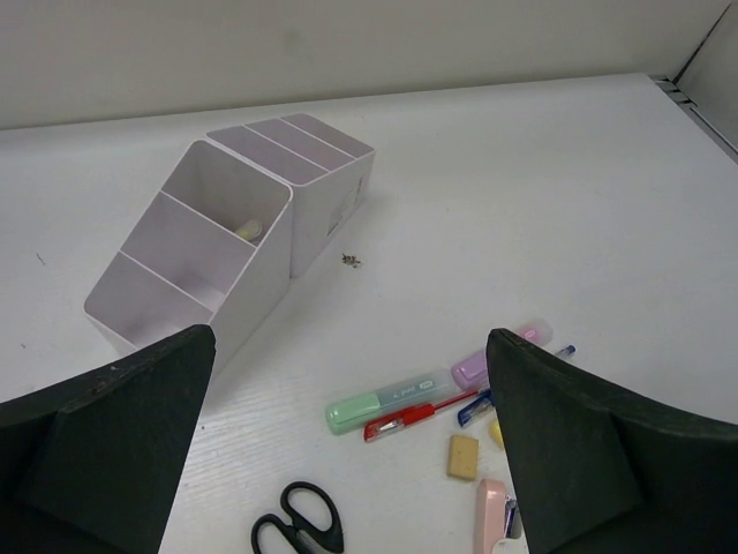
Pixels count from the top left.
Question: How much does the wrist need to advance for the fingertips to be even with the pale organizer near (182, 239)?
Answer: 18.7 cm

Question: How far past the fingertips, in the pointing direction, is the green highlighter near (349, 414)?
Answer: 7.0 cm

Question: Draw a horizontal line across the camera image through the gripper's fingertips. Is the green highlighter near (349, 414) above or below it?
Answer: Below

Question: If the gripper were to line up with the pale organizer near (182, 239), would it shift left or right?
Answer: Left

